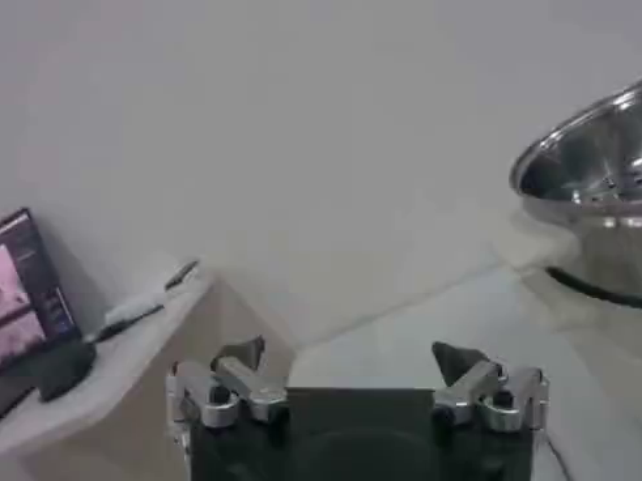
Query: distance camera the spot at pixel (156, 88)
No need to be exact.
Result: Approximately 66 centimeters.
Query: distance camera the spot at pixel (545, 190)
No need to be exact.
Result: Approximately 39 centimeters.
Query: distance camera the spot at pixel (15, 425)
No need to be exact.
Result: Approximately 50 centimeters.
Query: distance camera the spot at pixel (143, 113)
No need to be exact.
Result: Approximately 68 centimeters.
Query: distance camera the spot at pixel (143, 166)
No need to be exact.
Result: Approximately 70 centimeters.
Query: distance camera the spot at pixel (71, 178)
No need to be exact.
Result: Approximately 72 centimeters.
